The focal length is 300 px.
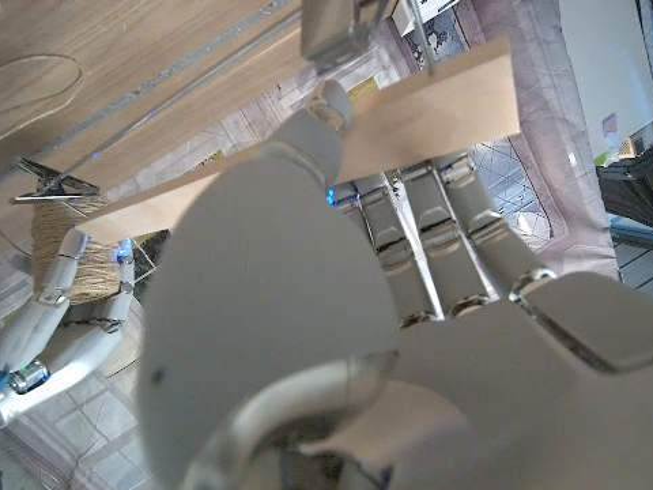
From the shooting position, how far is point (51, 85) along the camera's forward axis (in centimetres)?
33.7

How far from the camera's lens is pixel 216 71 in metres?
0.476

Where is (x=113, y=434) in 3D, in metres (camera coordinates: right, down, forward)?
(-0.532, 0.444, 0.828)

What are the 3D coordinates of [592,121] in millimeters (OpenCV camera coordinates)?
(1273, -542, 1316)

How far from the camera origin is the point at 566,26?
124.1cm

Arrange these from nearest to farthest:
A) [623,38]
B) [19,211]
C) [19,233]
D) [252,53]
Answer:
[252,53] → [19,211] → [19,233] → [623,38]

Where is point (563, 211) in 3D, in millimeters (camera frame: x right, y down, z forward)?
(585, -76, 680)

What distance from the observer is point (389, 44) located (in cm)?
65.6

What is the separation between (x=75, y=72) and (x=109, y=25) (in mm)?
68

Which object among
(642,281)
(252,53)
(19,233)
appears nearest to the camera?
(252,53)

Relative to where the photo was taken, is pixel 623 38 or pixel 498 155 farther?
pixel 623 38

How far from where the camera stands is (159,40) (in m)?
0.356

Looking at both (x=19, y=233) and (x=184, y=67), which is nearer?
(x=184, y=67)

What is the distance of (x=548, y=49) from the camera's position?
61.7 centimetres

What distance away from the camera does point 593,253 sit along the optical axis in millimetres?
693

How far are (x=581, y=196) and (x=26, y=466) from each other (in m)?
1.535

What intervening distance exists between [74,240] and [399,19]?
652mm

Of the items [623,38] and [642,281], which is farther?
[642,281]

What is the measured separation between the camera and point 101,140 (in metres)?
0.495

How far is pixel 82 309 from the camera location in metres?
0.370

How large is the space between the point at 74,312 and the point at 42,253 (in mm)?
69

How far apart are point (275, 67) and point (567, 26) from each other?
1463mm

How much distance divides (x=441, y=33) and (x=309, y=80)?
308 millimetres
